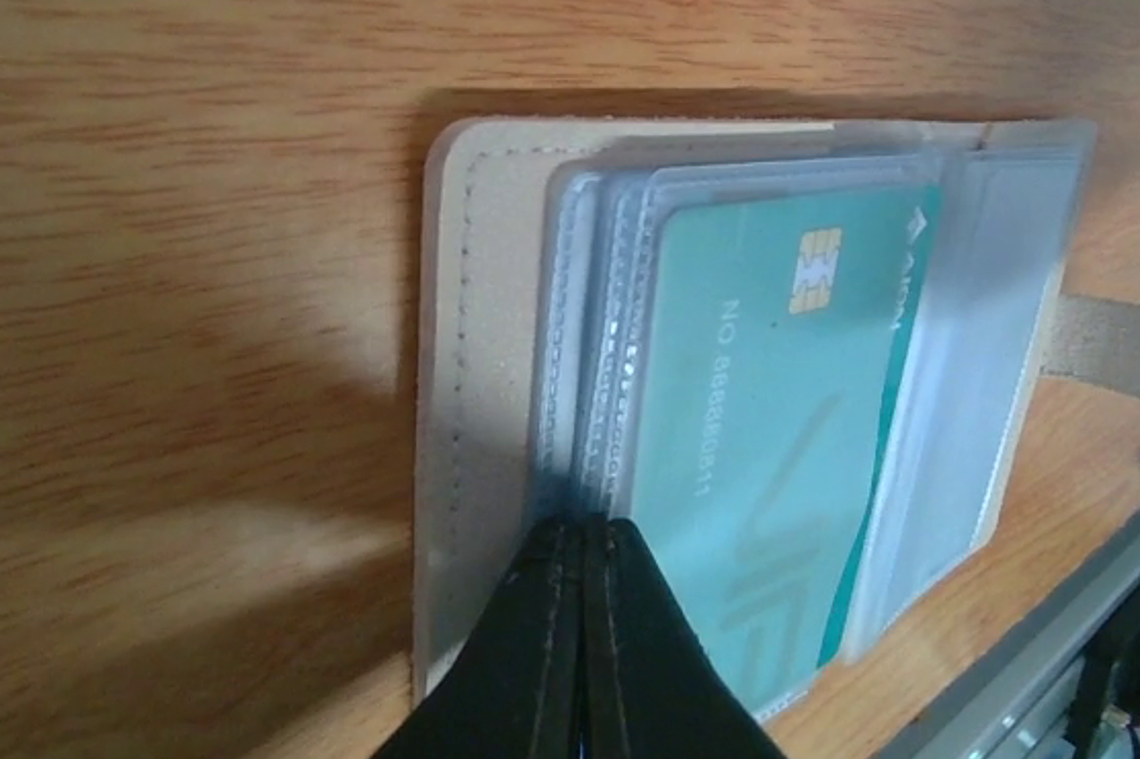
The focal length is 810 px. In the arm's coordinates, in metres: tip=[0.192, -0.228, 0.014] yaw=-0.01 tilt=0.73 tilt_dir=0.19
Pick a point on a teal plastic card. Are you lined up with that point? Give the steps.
Teal plastic card: pixel (782, 296)
Spot straight below the gripper: (540, 531)
Gap right in the image ≈ 0.031 m
Gap up in the image ≈ 0.027 m
Image right, in the arm's axes = (cos(yaw), sin(yaw)) = (cos(-0.01), sin(-0.01)) = (1.000, -0.010)
Image up, in the arm's axes = (-sin(yaw), cos(yaw)) = (0.010, 1.000)
Move = gap right × image right + gap up × image up = 0.031 × (1.000, -0.010) + 0.027 × (0.010, 1.000) = (0.031, 0.027) m
Goal = tip + move = (0.192, -0.228) + (0.031, 0.027) = (0.223, -0.201) m
Distance to move = √(0.031² + 0.027²) = 0.041 m
Lined up (within 0.02 m)? 0.041 ≥ 0.02, so no
